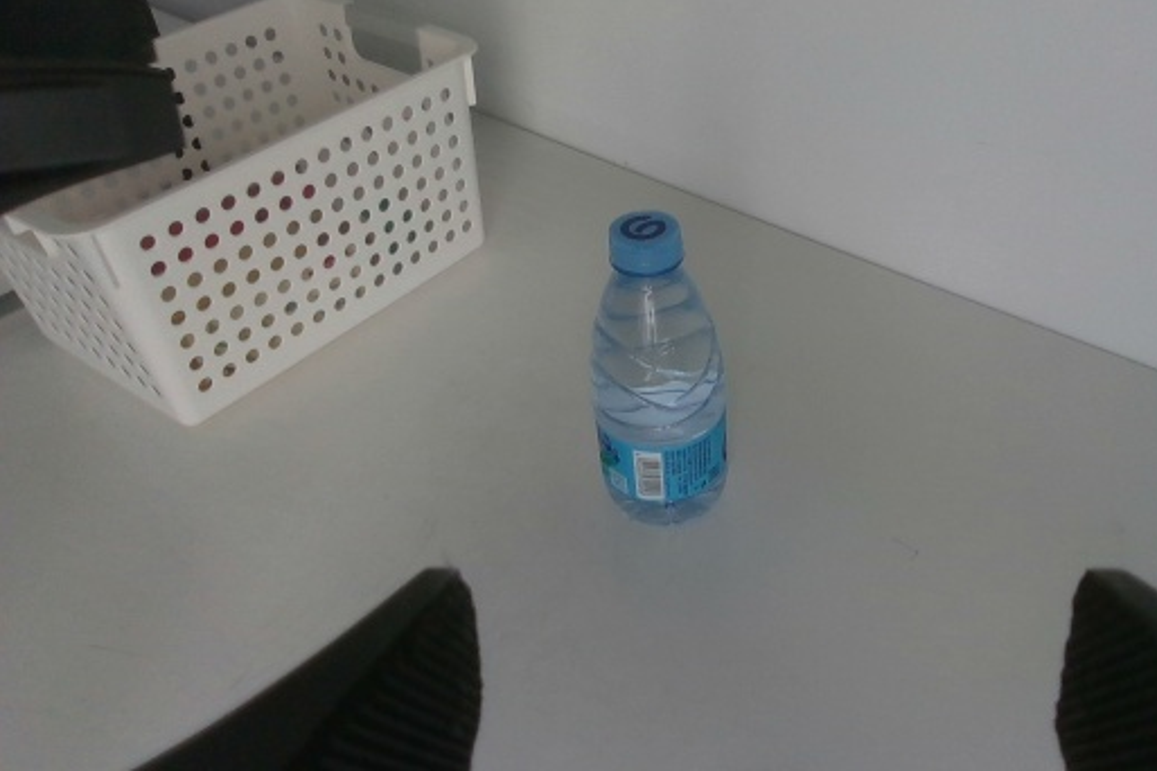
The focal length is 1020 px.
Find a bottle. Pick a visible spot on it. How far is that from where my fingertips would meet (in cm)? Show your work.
Where the fingertips would meet: at (767, 645), depth ≈ 11.9 cm
Bottle: at (659, 375), depth ≈ 46.0 cm
Forward = object depth - fingertip depth = 46.0 - 11.9 = 34.1 cm
Right of the fingertips ≈ -2.8 cm
Down from the fingertips ≈ -3.0 cm
Total distance = √(forward² + right² + down²) = √(34.1² + (-2.8)² + (-3.0)²) = 34.3 cm
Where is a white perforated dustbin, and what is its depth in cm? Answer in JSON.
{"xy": [246, 197], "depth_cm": 54.2}
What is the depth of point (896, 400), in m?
0.603
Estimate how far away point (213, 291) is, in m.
0.550
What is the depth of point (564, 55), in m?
0.780
